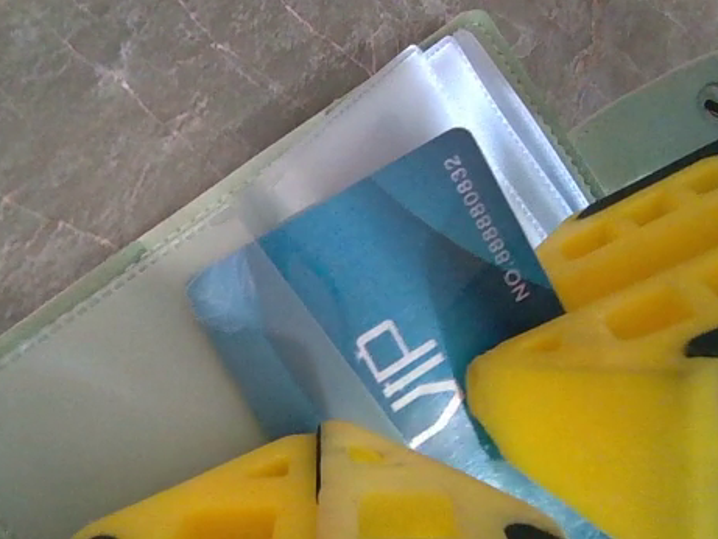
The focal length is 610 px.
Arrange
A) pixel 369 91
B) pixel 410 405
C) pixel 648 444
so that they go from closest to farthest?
pixel 648 444 < pixel 410 405 < pixel 369 91

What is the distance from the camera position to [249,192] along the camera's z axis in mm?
102

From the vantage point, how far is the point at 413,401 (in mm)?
101

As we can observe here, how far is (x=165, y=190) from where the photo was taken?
0.100 meters

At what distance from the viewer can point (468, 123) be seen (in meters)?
0.137

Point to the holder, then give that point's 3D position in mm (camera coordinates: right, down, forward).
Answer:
(80, 418), at (-38, 20, 83)

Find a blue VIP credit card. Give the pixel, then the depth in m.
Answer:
(391,262), 0.099 m

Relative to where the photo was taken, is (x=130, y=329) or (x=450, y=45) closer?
(x=130, y=329)

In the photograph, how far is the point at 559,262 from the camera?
11.6cm

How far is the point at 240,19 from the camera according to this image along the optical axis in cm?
11.4

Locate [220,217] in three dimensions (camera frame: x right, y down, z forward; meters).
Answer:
(-0.023, -0.009, 0.099)

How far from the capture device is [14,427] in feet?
0.259

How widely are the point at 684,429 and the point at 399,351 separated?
4.1 centimetres

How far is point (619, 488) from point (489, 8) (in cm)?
12.1

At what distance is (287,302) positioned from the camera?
0.096 meters

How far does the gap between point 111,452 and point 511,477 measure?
6.4cm

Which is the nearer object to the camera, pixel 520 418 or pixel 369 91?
pixel 520 418

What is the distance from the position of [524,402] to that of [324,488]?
0.118ft

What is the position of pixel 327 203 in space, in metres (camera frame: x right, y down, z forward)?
(-0.005, -0.011, 0.097)
